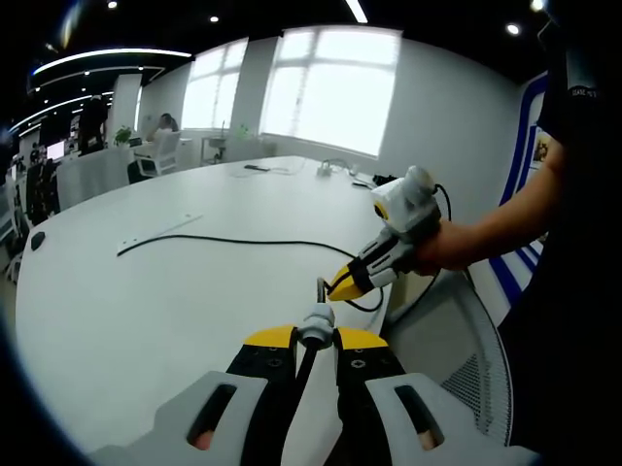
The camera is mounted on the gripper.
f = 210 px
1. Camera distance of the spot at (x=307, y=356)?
10.1 centimeters
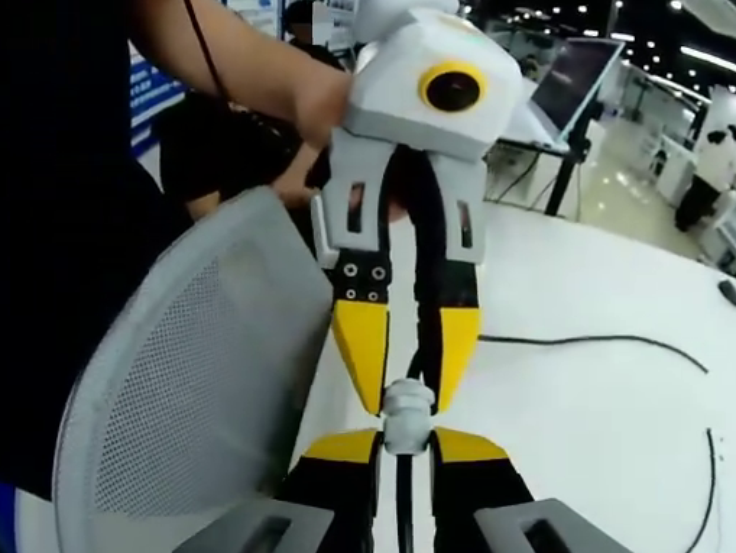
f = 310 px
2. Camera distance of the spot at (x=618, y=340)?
32.1 centimeters
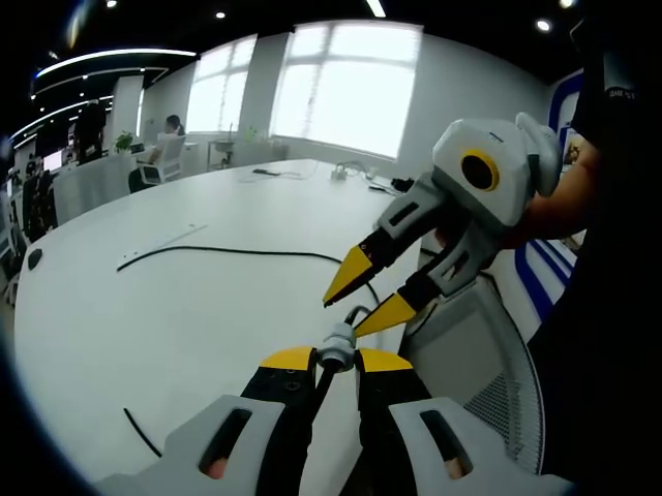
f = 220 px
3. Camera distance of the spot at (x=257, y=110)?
265.6 centimeters
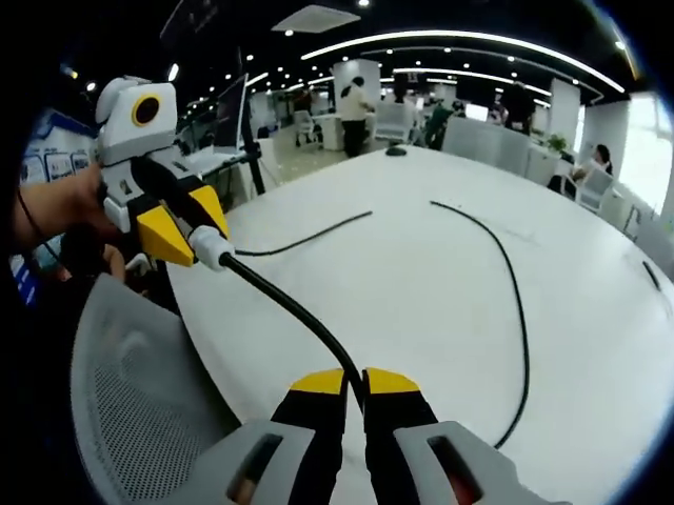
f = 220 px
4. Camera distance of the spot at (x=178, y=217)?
12.9 centimeters
